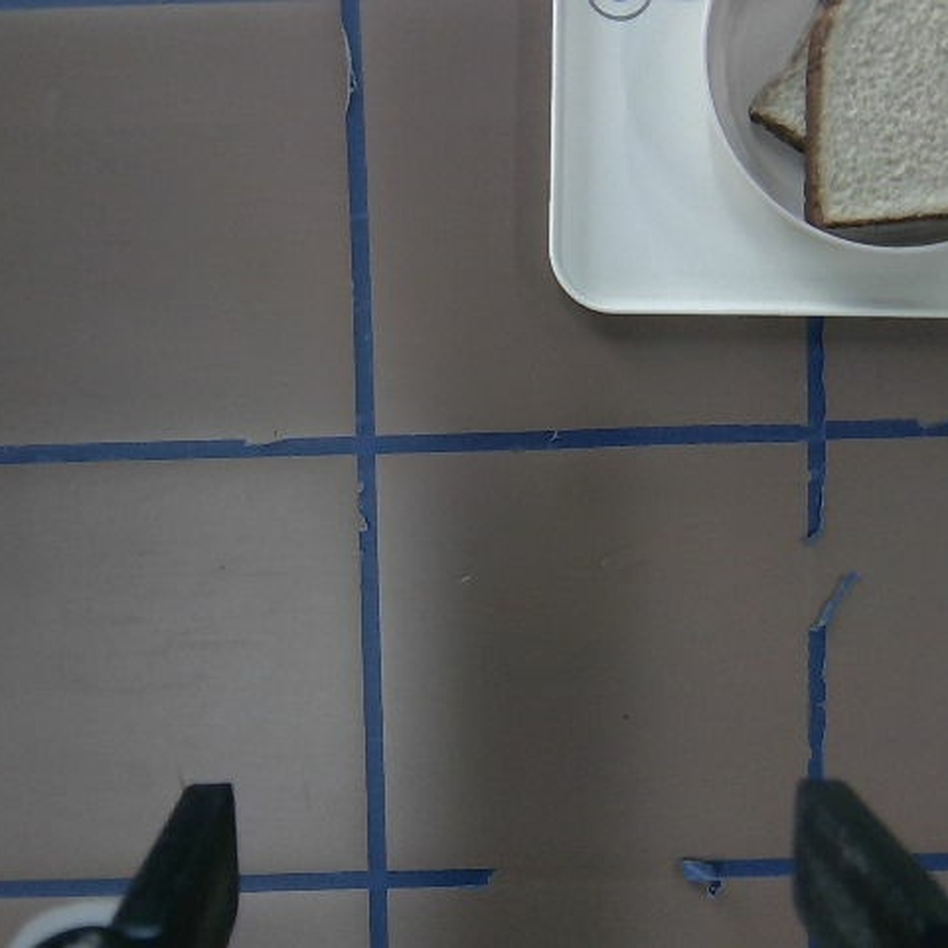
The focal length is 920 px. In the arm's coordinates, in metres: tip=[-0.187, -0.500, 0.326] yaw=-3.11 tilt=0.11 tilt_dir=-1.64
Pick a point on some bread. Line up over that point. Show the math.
Bread: pixel (925, 99)
Going straight down, the gripper lands at: (458, 584)
Offset right in the picture ≈ 0.234 m
Offset up in the picture ≈ 0.239 m
Picture right, in the arm's axes = (cos(yaw), sin(yaw)) = (cos(-3.11), sin(-3.11)) = (-1.000, -0.032)
Picture up, in the arm's axes = (-sin(yaw), cos(yaw)) = (0.032, -1.000)
Move = offset right * picture right + offset up * picture up = 0.234 * (-1.000, -0.032) + 0.239 * (0.032, -1.000) = (-0.226, -0.246) m
Goal = tip + move = (-0.187, -0.500) + (-0.226, -0.246) = (-0.413, -0.746) m
Length of the move = sqrt((-0.226)^2 + (-0.246)^2) = 0.334 m
Lined up already (within 0.02 m)? 0.334 >= 0.02, so no
